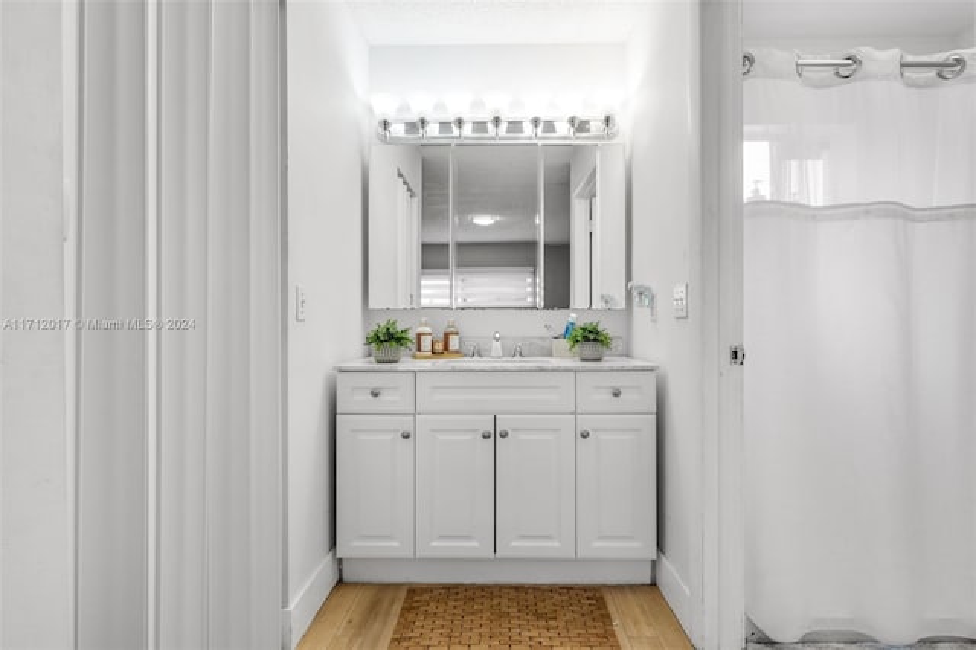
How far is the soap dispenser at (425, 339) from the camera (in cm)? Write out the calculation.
Endpoints: (423, 318), (424, 355)
True size: about 17.3 cm
Size in pixels = sqrt((424 - 423)^2 + (355 - 318)^2) = 37 px
Focal length: about 590 px
Depth = focal length * true size / size in pixels = 590 * 17.3 / 37 = 275.9 cm
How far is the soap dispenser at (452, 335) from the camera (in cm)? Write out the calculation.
Endpoints: (451, 319), (451, 354)
True size: about 16.3 cm
Size in pixels = 354 - 319 = 35 px
Depth = focal length * true size / size in pixels = 590 * 16.3 / 35 = 274.8 cm
